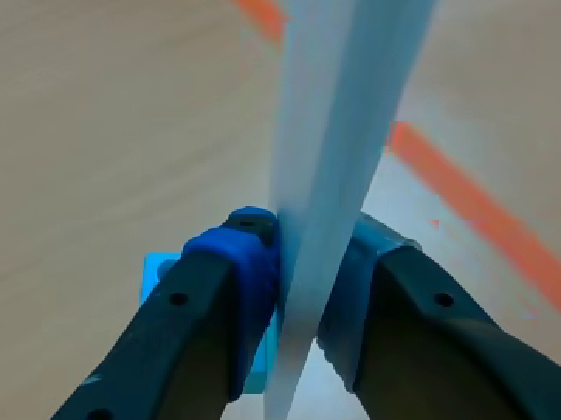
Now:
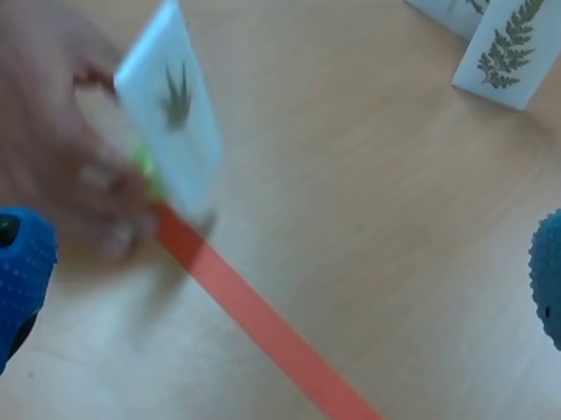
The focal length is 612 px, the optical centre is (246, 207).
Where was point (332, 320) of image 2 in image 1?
out of view
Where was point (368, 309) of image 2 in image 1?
out of view
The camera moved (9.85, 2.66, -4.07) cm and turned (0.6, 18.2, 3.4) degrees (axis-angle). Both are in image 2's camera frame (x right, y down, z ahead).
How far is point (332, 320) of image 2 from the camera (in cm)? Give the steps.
Match in image 1: out of view, so can't triangulate
Depth ≈ 30.9 cm
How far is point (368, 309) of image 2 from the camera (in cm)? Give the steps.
Match in image 1: out of view, so can't triangulate
Depth ≈ 31.6 cm
